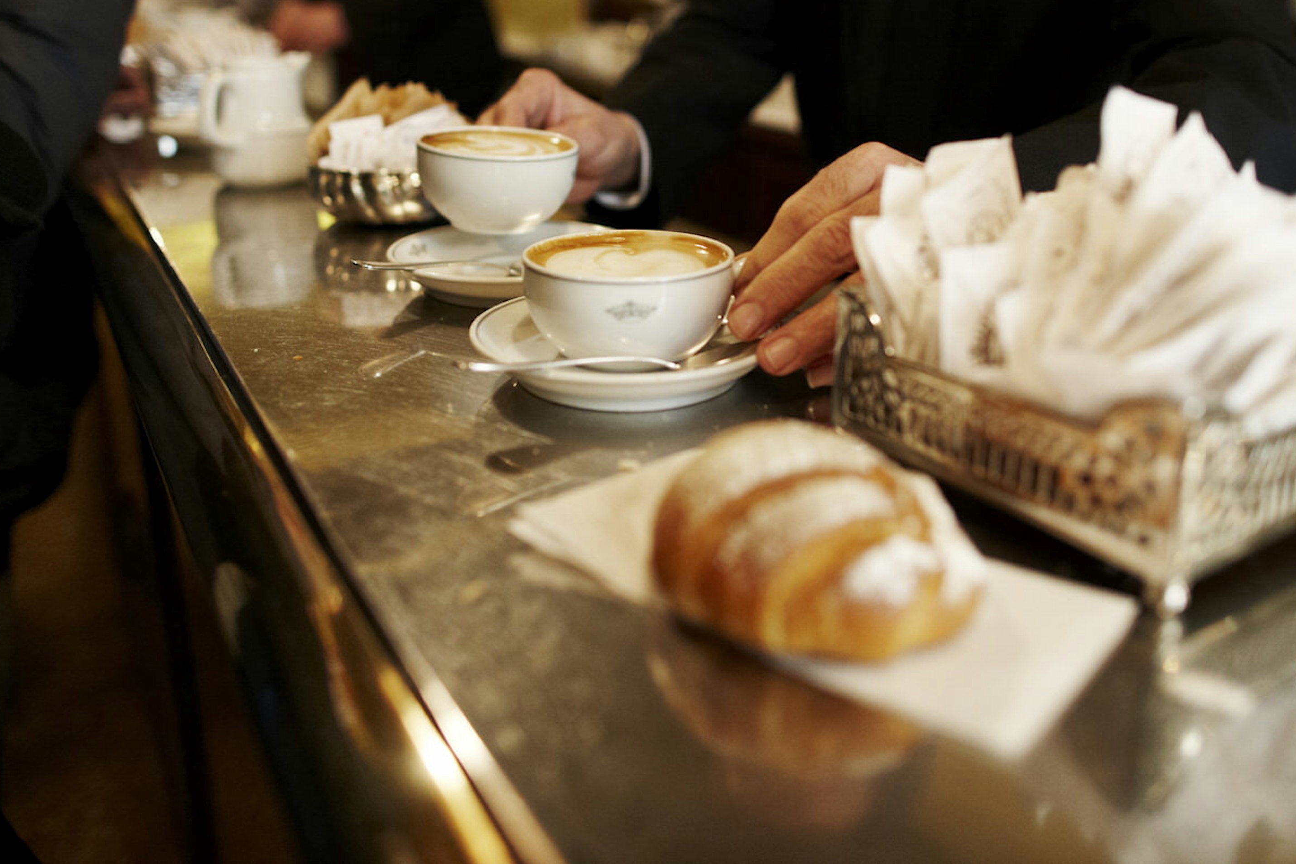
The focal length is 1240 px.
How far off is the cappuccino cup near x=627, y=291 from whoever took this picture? 57cm
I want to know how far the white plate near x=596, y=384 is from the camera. 58cm
